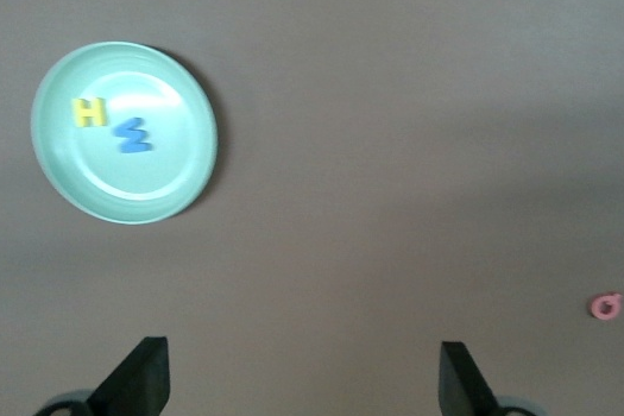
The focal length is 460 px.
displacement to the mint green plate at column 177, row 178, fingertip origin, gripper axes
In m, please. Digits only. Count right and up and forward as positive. -0.170, 0.042, 0.368
